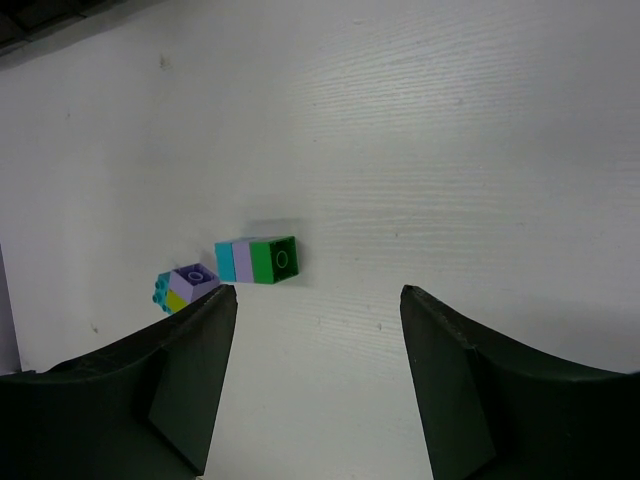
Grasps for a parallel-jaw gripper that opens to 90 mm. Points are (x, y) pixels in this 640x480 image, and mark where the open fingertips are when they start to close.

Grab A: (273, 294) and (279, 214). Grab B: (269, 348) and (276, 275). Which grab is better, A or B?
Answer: A

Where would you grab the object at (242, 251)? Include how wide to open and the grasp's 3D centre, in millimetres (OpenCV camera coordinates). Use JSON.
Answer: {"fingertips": [[259, 224], [266, 288]], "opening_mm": 53, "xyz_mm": [-43, 15, 320]}

